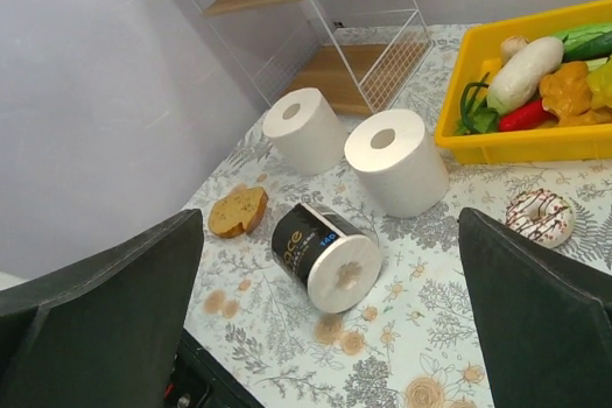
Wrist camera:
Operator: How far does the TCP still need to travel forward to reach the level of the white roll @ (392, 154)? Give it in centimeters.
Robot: 28.3 centimeters
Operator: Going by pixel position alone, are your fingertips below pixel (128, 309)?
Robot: No
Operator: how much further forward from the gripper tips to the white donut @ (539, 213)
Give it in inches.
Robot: 7.6 inches
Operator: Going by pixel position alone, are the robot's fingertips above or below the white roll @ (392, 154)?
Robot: Below
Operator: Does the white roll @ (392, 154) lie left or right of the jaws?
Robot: Right
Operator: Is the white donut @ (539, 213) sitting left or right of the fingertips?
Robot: Right
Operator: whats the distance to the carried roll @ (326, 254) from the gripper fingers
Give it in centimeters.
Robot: 36.9 centimeters
